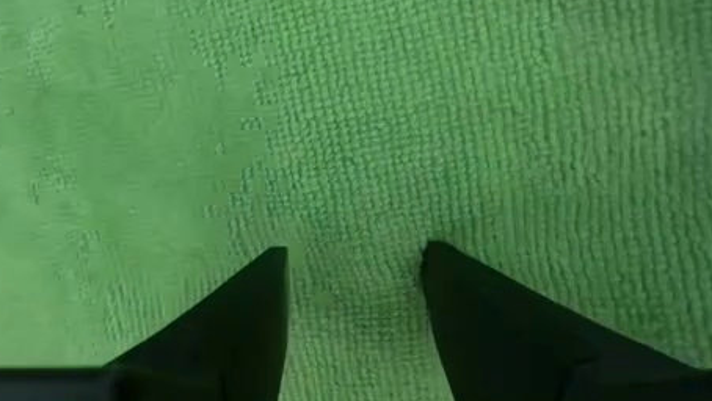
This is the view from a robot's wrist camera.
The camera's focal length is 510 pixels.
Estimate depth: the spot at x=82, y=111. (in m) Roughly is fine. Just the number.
0.12
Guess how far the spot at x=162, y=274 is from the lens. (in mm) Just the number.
122
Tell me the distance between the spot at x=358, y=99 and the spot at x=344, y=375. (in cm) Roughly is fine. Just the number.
6
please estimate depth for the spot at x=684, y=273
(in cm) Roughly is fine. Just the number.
10
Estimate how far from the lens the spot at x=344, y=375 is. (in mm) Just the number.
119
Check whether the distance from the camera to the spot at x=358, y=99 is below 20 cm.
Yes.
